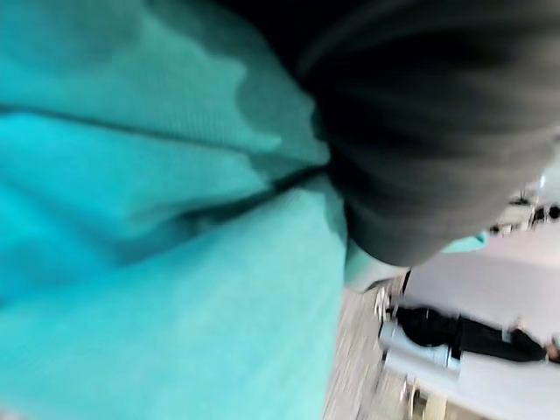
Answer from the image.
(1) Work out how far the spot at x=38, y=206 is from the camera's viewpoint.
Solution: That's 2.4 in.
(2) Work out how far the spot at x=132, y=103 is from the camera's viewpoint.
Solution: That's 2.5 in.
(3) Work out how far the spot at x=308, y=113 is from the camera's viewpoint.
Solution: That's 3.1 in.
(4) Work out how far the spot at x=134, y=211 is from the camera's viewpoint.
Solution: That's 2.7 in.
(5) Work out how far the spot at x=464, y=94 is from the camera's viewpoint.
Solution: That's 2.4 in.
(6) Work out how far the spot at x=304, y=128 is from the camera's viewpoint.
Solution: That's 3.1 in.
